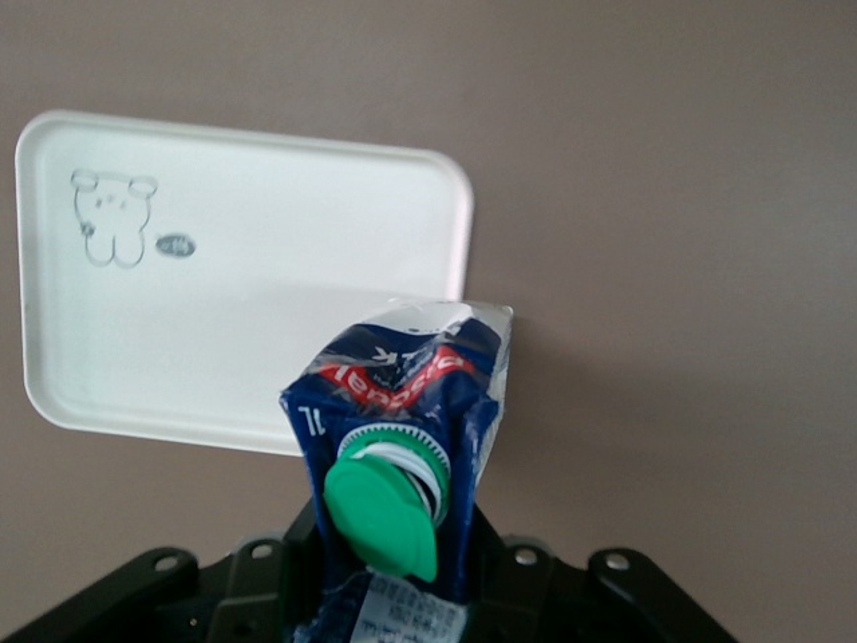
Prompt: For my lab report, what is the width of the tray at pixel (269, 308), in centimetres?
Response: 25.7

Prompt: Checking: how far is the tray at pixel (269, 308) from the milk at pixel (403, 389), in centimetres?
Response: 24.3

Prompt: Say which is nearer to the lens: the tray at pixel (269, 308) or the milk at pixel (403, 389).
Response: milk

